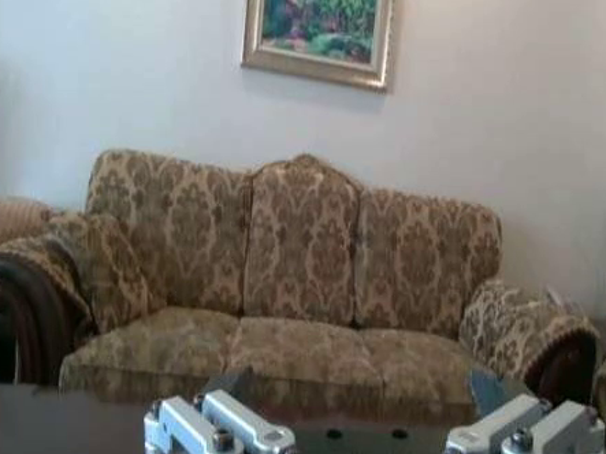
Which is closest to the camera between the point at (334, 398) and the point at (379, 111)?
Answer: the point at (334, 398)
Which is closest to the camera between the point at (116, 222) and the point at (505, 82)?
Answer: the point at (116, 222)
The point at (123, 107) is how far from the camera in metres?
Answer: 2.39 m
